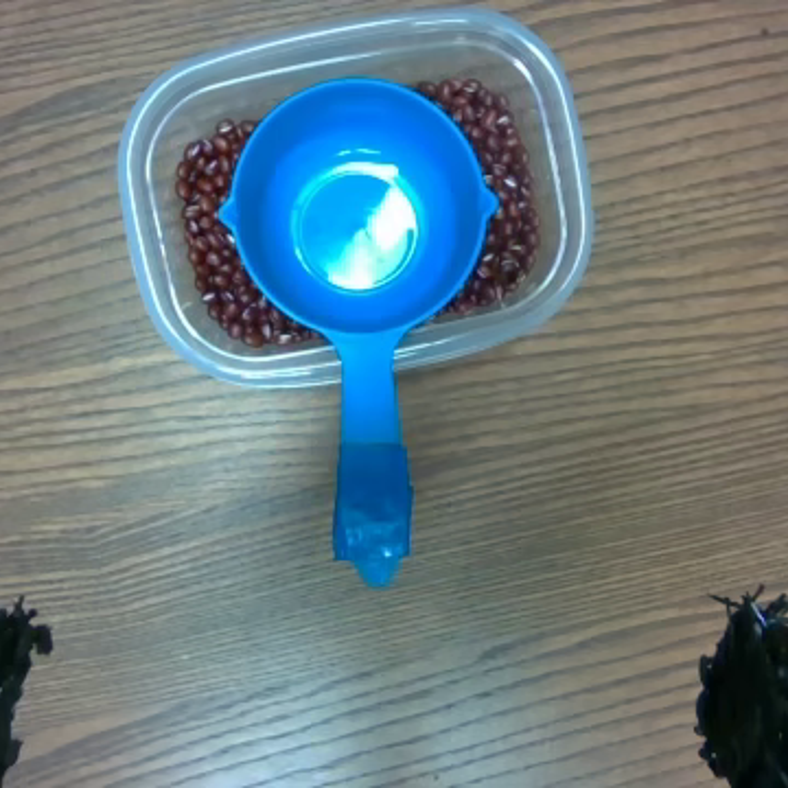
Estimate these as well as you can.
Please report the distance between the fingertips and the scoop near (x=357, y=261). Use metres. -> It measures 0.201 meters.
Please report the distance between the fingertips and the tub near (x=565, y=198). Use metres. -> It measures 0.196 meters.
